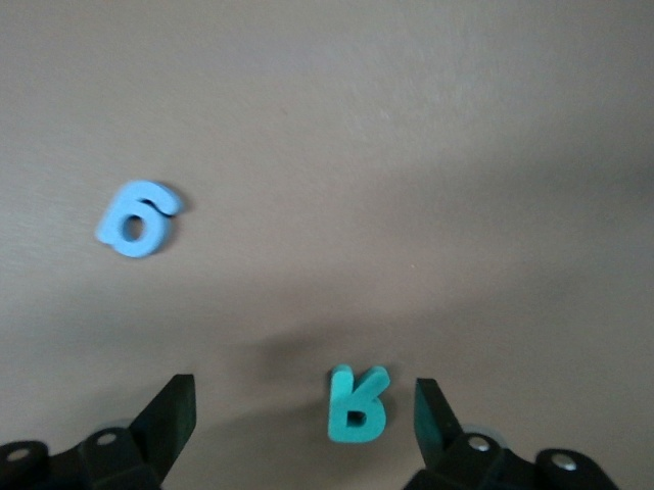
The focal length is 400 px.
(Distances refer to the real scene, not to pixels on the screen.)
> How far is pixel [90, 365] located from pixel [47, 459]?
80mm
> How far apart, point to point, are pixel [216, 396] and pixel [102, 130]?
125mm
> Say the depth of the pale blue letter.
167mm
